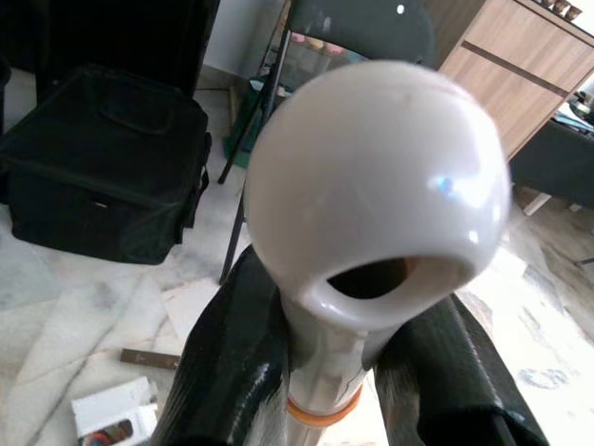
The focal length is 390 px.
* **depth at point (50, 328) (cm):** 77.3
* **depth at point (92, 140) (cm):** 83.6
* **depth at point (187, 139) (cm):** 97.5
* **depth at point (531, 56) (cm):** 129.4
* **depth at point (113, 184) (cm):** 78.6
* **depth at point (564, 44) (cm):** 128.4
